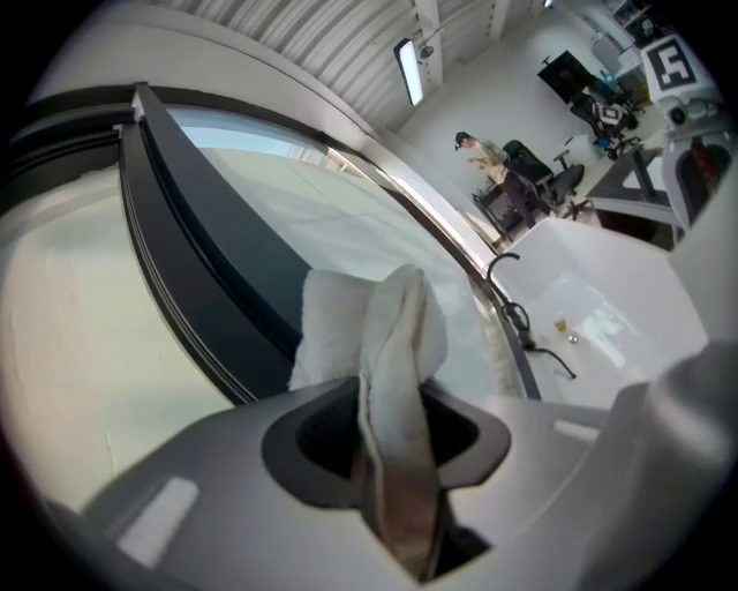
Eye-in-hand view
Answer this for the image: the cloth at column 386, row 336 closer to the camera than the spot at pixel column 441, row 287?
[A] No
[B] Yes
B
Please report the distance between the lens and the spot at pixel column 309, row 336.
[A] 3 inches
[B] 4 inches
B
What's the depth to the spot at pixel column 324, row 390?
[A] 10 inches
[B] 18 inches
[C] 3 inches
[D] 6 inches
C
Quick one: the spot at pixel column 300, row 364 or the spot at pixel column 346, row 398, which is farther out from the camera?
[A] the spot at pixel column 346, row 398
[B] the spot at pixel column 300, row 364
B
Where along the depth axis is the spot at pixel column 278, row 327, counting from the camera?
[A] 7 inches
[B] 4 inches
B
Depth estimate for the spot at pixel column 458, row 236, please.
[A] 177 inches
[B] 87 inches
B
